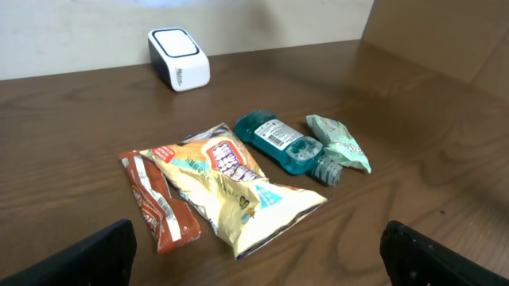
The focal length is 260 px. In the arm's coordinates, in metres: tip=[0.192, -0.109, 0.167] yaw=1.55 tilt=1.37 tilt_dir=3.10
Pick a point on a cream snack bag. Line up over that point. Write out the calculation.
Cream snack bag: at (251, 209)
Spot straight below the gripper: below the picture
Error right in the picture ~ 0.011 m
Error up in the picture ~ 0.100 m
Picture right, in the arm's axes = (cos(yaw), sin(yaw)) = (cos(1.55), sin(1.55)) = (0.021, 1.000)
Picture up, in the arm's axes = (-sin(yaw), cos(yaw)) = (-1.000, 0.021)
Move = error right * picture right + error up * picture up = 0.011 * (0.021, 1.000) + 0.100 * (-1.000, 0.021) = (-0.100, 0.013) m
New position = tip + move = (0.192, -0.109) + (-0.100, 0.013) = (0.092, -0.096) m
Distance to move = sqrt((-0.100)**2 + 0.013**2) = 0.101 m
Lined up before moving (within 0.02 m)? 0.101 >= 0.02, so no
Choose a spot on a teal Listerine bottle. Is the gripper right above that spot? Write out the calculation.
Teal Listerine bottle: at (292, 148)
Spot straight below the gripper: below the picture
Error right in the picture ~ 0.069 m
Error up in the picture ~ 0.233 m
Picture right, in the arm's axes = (cos(yaw), sin(yaw)) = (cos(1.55), sin(1.55)) = (0.021, 1.000)
Picture up, in the arm's axes = (-sin(yaw), cos(yaw)) = (-1.000, 0.021)
Move = error right * picture right + error up * picture up = 0.069 * (0.021, 1.000) + 0.233 * (-1.000, 0.021) = (-0.232, 0.074) m
New position = tip + move = (0.192, -0.109) + (-0.232, 0.074) = (-0.040, -0.035) m
Distance to move = sqrt((-0.232)**2 + 0.074**2) = 0.244 m
Lined up (within 0.02 m)? 0.244 >= 0.02, so no
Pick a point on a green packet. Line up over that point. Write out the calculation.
Green packet: at (342, 148)
Spot straight below the gripper: below the picture
Error right in the picture ~ 0.145 m
Error up in the picture ~ 0.242 m
Picture right, in the arm's axes = (cos(yaw), sin(yaw)) = (cos(1.55), sin(1.55)) = (0.021, 1.000)
Picture up, in the arm's axes = (-sin(yaw), cos(yaw)) = (-1.000, 0.021)
Move = error right * picture right + error up * picture up = 0.145 * (0.021, 1.000) + 0.242 * (-1.000, 0.021) = (-0.239, 0.150) m
New position = tip + move = (0.192, -0.109) + (-0.239, 0.150) = (-0.047, 0.041) m
Distance to move = sqrt((-0.239)**2 + 0.150**2) = 0.282 m
Lined up before moving (within 0.02 m)? 0.282 >= 0.02, so no
